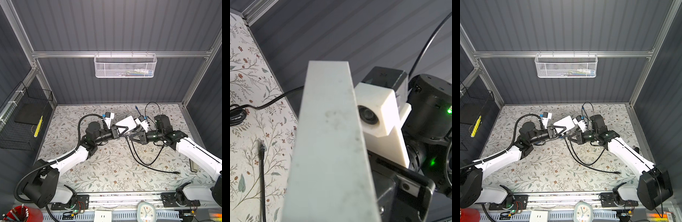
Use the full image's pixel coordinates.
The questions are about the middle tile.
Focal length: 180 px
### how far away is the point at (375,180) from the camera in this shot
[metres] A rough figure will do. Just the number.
0.16

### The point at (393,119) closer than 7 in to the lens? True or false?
true

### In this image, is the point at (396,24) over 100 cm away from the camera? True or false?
false

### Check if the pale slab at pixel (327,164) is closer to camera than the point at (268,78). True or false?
true

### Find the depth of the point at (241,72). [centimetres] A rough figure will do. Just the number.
49

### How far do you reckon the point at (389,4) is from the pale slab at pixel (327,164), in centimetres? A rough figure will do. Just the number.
67

